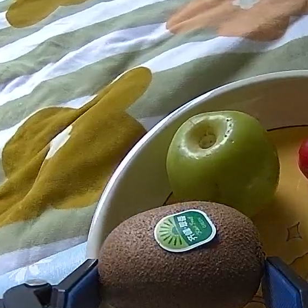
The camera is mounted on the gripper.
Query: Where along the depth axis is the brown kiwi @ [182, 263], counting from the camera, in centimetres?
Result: 12.7 cm
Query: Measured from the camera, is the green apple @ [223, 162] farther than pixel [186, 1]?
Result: no
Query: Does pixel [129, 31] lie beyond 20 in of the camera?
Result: yes
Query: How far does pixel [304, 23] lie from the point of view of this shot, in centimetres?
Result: 60.0 cm
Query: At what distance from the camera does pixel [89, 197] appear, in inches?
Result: 18.6 in
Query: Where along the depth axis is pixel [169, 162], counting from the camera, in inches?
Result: 7.2 in
